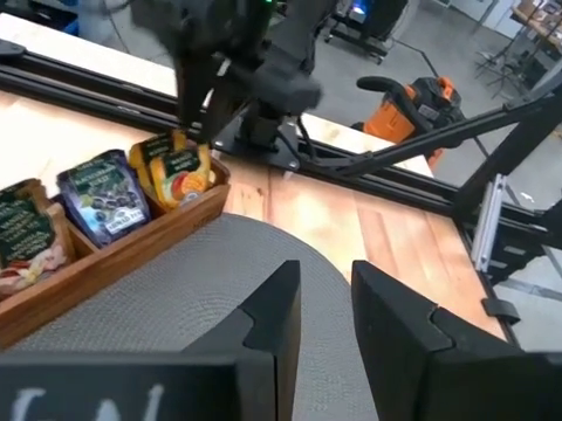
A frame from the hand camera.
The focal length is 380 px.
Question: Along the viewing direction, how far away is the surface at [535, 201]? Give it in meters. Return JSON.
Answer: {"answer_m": 2.825}

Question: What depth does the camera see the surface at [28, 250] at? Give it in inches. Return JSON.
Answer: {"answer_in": 10.9}

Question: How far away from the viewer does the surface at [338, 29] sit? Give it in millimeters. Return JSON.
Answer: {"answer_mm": 3710}

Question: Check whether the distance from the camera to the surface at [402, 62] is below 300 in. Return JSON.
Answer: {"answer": true}

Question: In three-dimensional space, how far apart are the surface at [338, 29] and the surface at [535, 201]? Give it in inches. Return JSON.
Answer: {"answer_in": 93.4}

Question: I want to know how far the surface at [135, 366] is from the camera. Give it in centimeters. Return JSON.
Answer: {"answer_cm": 3.5}

